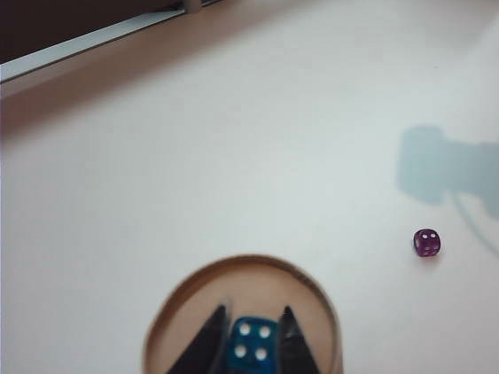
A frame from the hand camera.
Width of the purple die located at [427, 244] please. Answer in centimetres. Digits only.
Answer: 1.5
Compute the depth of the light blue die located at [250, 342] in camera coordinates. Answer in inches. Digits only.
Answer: 3.8
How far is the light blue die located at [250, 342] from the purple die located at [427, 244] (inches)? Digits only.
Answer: 6.4
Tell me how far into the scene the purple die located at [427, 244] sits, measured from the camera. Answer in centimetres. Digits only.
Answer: 23.2
